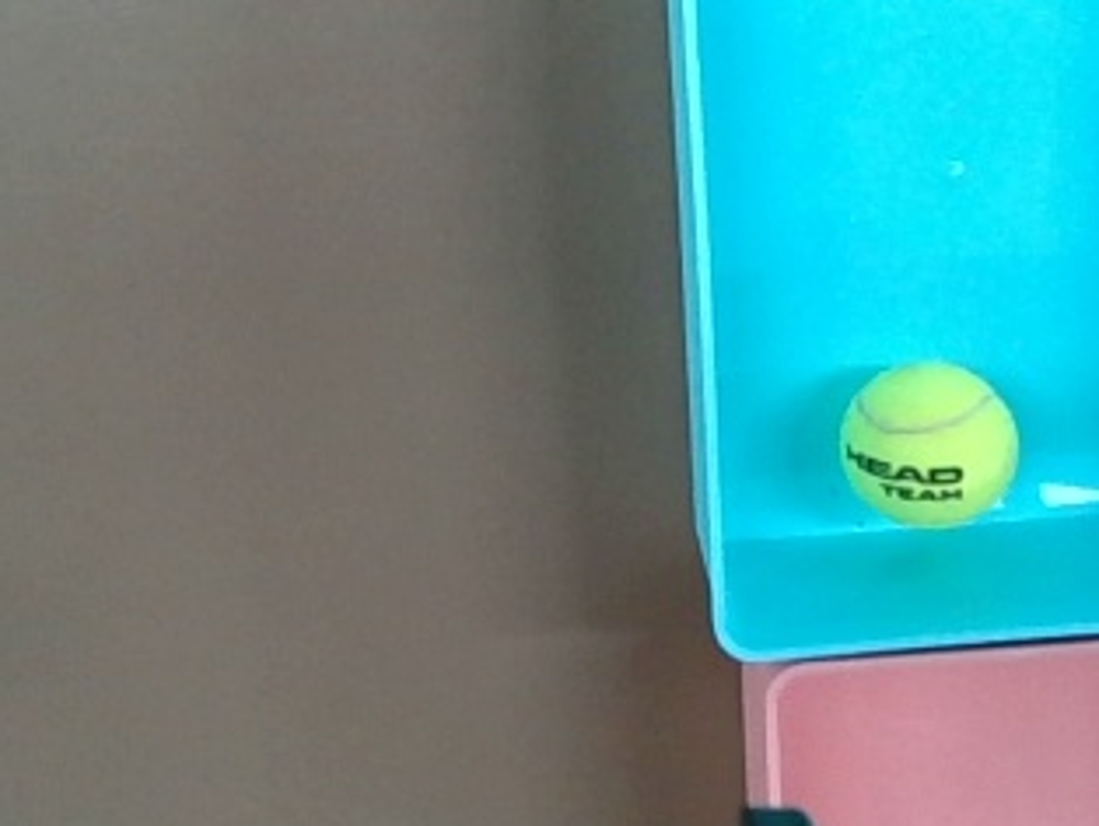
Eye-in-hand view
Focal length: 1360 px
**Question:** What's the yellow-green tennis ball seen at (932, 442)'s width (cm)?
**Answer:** 6.5 centimeters.

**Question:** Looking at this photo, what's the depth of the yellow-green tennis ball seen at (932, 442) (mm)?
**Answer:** 514 millimeters.

